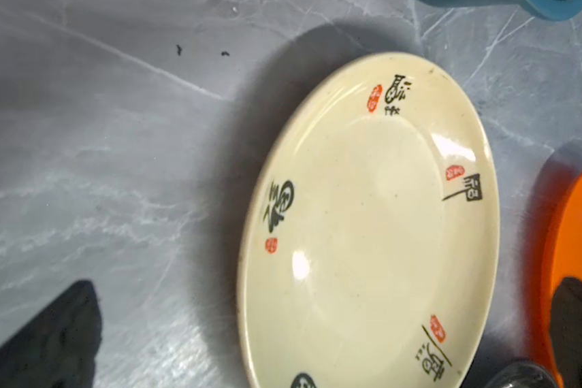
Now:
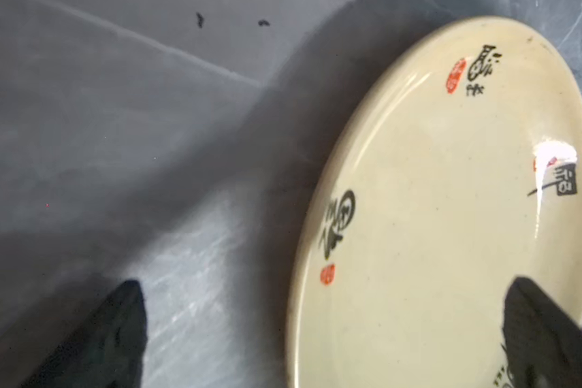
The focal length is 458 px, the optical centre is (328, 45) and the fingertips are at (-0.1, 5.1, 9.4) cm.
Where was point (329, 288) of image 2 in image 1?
[272, 256]
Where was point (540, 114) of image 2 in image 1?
[448, 133]
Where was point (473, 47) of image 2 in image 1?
[386, 76]
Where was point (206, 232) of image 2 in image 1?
[179, 205]
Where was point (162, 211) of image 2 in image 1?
[147, 186]
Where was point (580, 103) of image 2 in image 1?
[478, 124]
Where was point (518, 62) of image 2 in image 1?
[425, 89]
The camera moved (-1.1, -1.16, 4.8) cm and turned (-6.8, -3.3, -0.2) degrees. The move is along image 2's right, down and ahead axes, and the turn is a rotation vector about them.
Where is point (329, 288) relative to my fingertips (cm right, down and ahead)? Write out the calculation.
Same point in image 1: (272, 256)
Lens distortion: small
Corrected for the turn = (272, 256) rotated by (6.8, 3.3, 0.2) degrees = (300, 192)
Parallax in y = 192 - 288 = -96 px
Pixels from centre = 192 - 45 = 147 px
Depth = (focal length × move down - pixels from centre × move ahead) / parallax = (458 × (-1.16) - 147 × 4.8) / (-96) = (-531.28 - 705.6) / (-96) = -1236.88 / (-96) = 12.9 cm
Right of the camera ≈ 0.0 cm
Down from the camera ≈ 6.4 cm
From the fingertips = (right, down, depth) - fingertips = (0.0, 6.4, 12.9) - (-0.1, 5.1, 9.4) = (0.1, 1.3, 3.5) cm
Between the fingers? no
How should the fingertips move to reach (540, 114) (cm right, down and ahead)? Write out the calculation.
Same point in image 1: (448, 133)
Lens distortion: small
Corrected for the turn = (448, 133) rotated by (6.8, 3.3, 0.2) degrees = (474, 79)
Parallax in x = 474 - 540 = -66 px
Pixels from centre = 474 - 328 = 146 px
Depth = (focal length × move right - pixels from centre × move ahead) / parallax = (458 × (-1.1) - 146 × 4.8) / (-66) = (-503.8 - 700.8) / (-66) = -1204.6 / (-66) = 18.3 cm
Right of the camera ≈ 8.5 cm
Down from the camera ≈ 2.6 cm
From the fingertips = (right, down, depth) - fingertips = (8.5, 2.6, 18.3) - (-0.1, 5.1, 9.4) = (8.6, -2.5, 8.9) cm
Between the fingers? no
